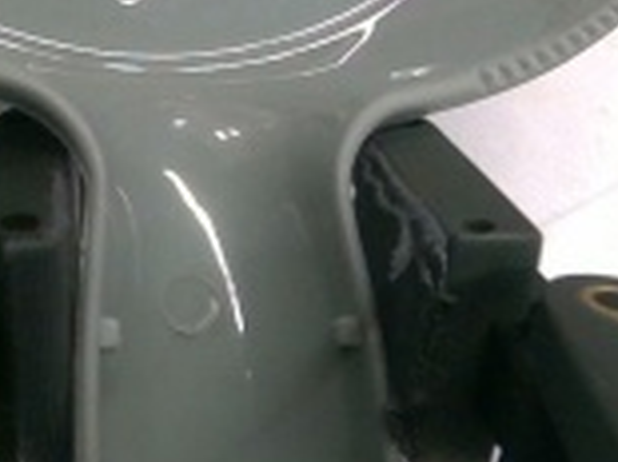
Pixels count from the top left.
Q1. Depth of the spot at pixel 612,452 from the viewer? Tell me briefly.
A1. 0.065 metres.

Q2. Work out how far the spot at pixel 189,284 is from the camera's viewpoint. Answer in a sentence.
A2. I'd say 0.085 metres.

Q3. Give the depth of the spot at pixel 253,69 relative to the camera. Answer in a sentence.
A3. I'd say 0.107 metres.

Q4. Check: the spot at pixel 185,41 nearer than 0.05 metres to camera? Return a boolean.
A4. false

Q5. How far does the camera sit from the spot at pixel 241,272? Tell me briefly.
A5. Close to 0.087 metres.

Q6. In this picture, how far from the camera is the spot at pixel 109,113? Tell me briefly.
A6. Looks like 0.093 metres.

